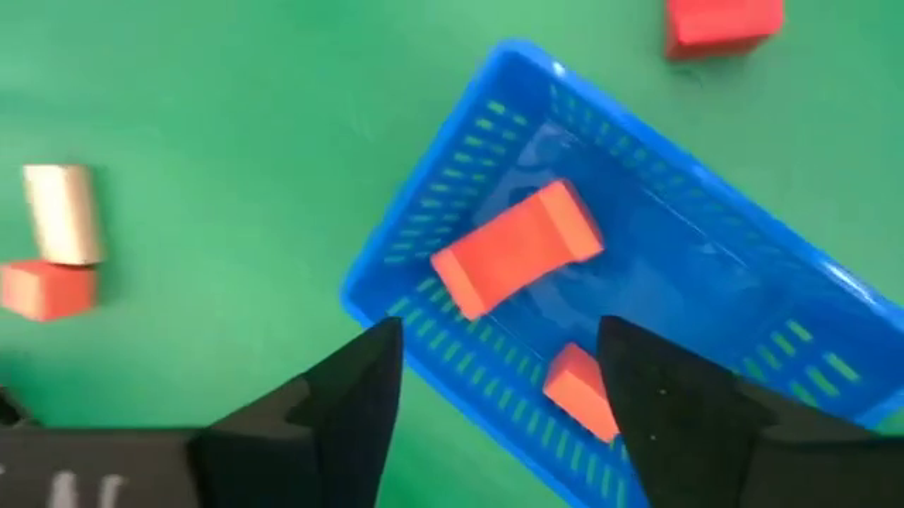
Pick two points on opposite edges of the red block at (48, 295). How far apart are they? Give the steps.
Actual size ≈ 3.6 cm
Edges: (48, 263), (48, 319)
Size in pixels = 319 - 263 = 56 px
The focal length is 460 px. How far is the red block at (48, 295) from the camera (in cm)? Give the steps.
Depth = focal length × actual size / size in pixels = 460 × 3.6 / 56 = 29.6 cm
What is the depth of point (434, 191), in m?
0.172
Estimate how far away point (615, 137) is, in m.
0.154
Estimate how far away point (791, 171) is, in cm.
16.8
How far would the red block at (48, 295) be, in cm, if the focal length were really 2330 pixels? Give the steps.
Depth = focal length × actual size / size in pixels = 2330 × 3.6 / 56 = 149.8 cm
